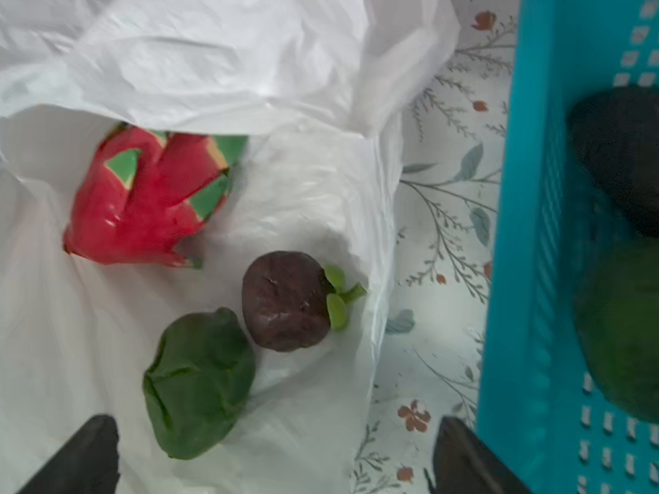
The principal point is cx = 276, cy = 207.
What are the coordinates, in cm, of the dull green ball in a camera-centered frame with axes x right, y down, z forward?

15.3, 4.9, 16.7

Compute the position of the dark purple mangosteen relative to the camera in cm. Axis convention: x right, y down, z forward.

0.4, 5.2, 23.9

